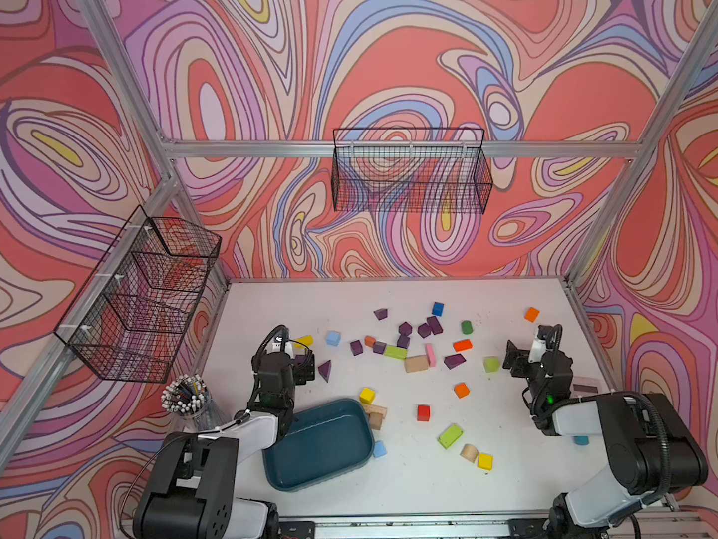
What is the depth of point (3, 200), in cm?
54.0
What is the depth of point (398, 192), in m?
1.029
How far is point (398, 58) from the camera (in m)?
0.788
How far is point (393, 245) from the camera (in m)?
1.173
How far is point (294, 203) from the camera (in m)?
1.052
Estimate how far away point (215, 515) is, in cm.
43.7
